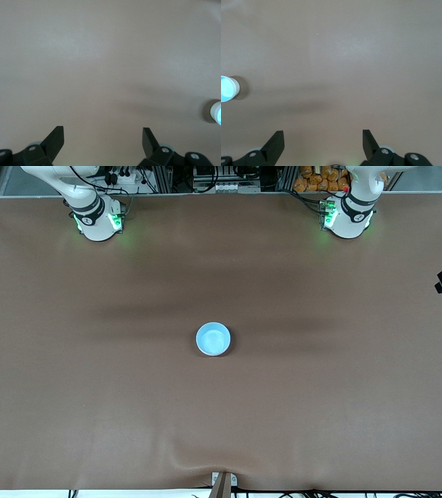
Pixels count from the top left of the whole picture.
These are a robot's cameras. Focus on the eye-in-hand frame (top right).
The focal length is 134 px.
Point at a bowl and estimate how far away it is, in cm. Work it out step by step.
Pixel: (228, 89)
Edge pixels: (230, 77), (230, 99)
Span in the image = 99 - 77 = 22 px
Physical span ~ 10.4 cm
Depth = focal length * physical span / span in the image = 134 * 10.4 / 22 = 63.3 cm
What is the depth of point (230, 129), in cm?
70.5
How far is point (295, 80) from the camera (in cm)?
66.0
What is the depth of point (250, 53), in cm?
64.3
